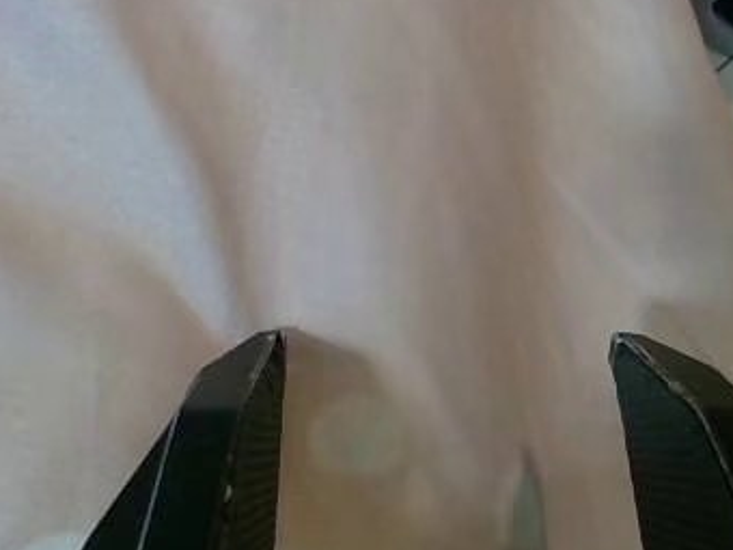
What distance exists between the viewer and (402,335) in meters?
0.12

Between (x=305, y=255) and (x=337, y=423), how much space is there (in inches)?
0.93

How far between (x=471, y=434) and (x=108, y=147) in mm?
63

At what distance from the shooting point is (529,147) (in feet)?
0.49

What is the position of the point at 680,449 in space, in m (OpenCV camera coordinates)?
(0.032, 0.018, 0.090)

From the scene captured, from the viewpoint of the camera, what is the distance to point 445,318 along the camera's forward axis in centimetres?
12.7

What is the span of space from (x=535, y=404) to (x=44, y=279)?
7.2 cm

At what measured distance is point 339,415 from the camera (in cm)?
11.7

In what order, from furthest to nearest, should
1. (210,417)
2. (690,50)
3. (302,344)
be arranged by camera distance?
(690,50) → (302,344) → (210,417)

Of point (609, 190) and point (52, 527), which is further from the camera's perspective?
point (609, 190)

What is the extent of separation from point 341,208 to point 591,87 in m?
0.07

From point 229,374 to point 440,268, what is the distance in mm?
44

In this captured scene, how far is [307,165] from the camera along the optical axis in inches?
4.96

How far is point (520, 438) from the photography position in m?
0.13

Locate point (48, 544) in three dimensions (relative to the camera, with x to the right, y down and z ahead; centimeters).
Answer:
(-3.4, 2.8, 9.3)

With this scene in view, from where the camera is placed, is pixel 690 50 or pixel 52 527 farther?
pixel 690 50

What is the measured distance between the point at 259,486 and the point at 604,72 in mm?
113

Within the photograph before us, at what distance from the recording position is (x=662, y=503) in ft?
0.31

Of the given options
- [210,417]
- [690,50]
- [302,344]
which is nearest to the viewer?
[210,417]

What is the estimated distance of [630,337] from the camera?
0.348 feet

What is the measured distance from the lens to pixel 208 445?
83 mm

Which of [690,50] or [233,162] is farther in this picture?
[690,50]

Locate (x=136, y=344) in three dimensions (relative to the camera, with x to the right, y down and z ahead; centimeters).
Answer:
(-2.8, 0.8, 10.8)
